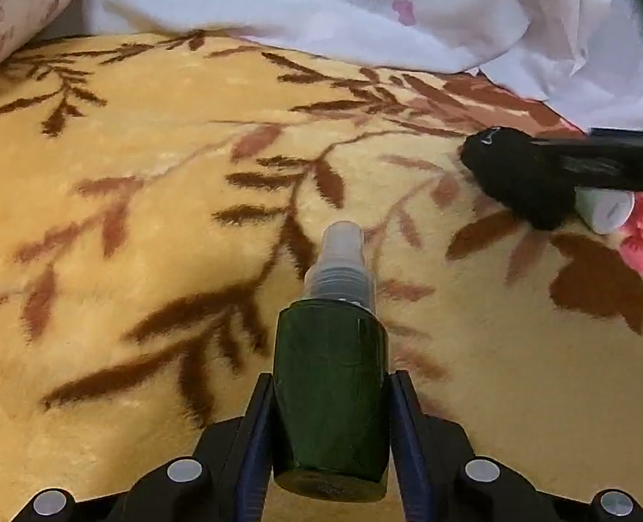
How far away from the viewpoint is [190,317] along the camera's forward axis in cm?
19.3

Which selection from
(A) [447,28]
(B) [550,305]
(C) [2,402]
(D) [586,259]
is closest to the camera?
(C) [2,402]

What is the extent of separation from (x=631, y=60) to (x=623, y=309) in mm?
408

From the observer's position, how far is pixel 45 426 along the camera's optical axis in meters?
0.13

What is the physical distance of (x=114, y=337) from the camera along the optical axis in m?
0.18

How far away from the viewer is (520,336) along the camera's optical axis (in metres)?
0.22

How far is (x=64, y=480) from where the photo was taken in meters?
0.12

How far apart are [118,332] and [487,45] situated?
507 millimetres

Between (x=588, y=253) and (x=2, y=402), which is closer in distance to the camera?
(x=2, y=402)

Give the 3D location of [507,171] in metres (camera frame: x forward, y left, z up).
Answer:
(0.288, -0.127, 0.062)

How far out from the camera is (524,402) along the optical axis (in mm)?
185

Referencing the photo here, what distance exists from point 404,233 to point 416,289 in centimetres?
4.2

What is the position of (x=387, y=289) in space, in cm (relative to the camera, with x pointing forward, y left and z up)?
(23.2, -3.4, -1.5)

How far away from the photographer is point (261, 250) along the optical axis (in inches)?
9.07

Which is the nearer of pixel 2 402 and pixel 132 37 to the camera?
pixel 2 402

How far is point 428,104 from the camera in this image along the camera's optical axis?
0.42 metres

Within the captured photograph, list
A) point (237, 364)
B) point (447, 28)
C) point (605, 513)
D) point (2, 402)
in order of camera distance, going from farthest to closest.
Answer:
point (447, 28) → point (237, 364) → point (2, 402) → point (605, 513)

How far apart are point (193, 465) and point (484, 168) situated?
0.28 m

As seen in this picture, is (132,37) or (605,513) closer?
(605,513)

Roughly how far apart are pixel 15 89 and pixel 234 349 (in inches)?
13.59

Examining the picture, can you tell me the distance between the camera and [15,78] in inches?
13.63

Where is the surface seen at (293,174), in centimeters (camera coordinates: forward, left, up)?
(28.6, 1.8, 5.6)

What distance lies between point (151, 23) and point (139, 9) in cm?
2.6
